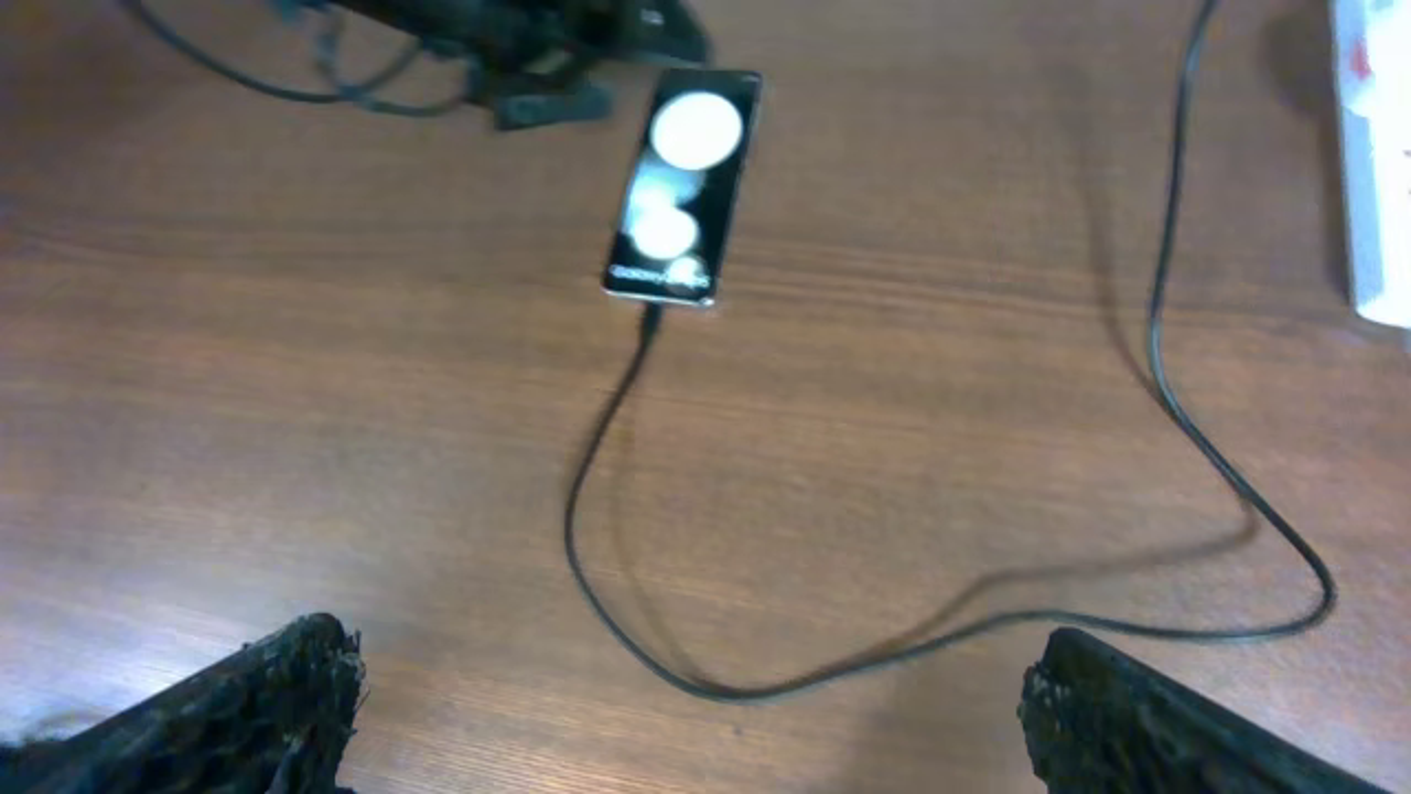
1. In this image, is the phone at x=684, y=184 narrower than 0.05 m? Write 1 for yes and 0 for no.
0
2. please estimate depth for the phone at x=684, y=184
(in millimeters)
about 446 mm
